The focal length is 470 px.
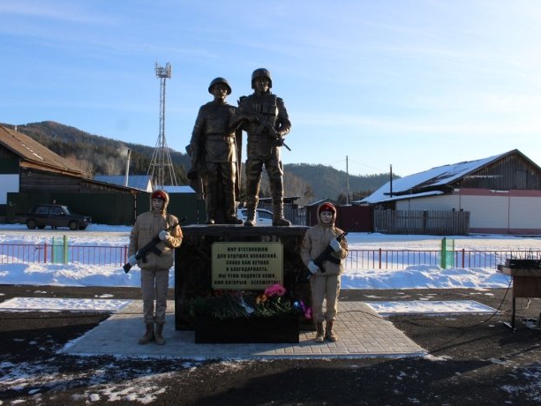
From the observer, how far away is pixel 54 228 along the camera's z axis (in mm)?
26180

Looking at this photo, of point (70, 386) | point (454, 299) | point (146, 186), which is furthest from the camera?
point (146, 186)

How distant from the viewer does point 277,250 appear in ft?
20.9

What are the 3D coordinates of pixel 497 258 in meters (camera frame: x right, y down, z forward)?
(7.61, 1.85, 15.86)

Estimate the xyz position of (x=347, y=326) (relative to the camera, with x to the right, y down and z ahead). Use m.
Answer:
(1.10, 1.77, 6.82)

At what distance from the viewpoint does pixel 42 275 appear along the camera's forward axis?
10774 mm

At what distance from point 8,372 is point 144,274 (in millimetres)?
1703

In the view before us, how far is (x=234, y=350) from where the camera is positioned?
18.3 ft

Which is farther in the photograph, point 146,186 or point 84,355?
point 146,186

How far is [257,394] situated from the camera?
4.34 metres

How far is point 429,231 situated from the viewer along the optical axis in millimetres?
29783

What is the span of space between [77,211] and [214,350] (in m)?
27.4

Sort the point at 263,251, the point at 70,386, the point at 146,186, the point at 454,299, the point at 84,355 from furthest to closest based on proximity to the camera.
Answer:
the point at 146,186
the point at 454,299
the point at 263,251
the point at 84,355
the point at 70,386

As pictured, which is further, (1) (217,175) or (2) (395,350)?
(1) (217,175)

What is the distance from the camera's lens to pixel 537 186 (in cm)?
3385

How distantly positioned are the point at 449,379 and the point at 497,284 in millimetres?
7159

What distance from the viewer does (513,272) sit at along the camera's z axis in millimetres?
6691

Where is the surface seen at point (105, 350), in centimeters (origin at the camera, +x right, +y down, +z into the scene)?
(-193, 172, 554)

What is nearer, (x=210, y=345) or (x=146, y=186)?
(x=210, y=345)

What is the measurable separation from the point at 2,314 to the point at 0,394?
141 inches

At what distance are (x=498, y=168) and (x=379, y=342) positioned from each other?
31338 millimetres

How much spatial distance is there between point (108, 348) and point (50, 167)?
3230cm

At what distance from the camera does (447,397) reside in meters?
4.32
